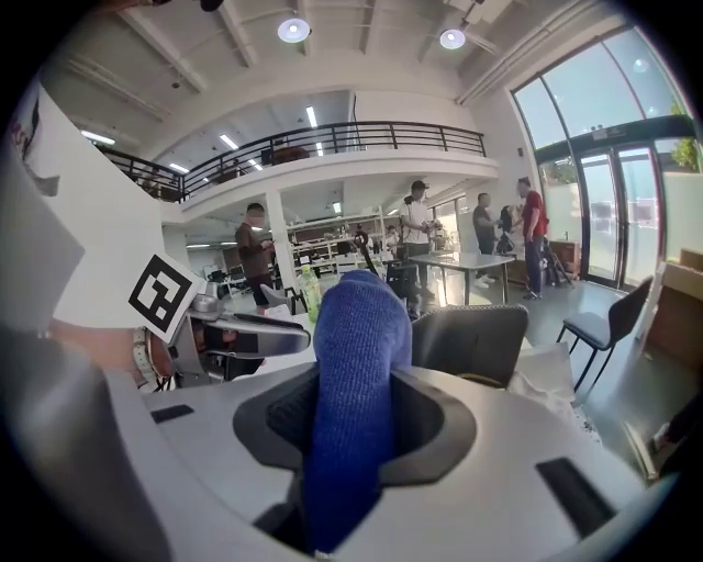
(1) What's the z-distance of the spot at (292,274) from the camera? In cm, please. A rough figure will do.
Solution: Around 332 centimeters.
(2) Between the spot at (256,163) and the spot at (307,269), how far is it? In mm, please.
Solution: ~4558 millimeters
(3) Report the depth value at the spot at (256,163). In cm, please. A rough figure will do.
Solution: That's 324 centimeters.
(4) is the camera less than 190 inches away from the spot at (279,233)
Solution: Yes.
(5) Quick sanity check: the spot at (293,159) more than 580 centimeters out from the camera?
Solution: No.
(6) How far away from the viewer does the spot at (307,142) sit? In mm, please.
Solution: Looks like 3042 millimeters.
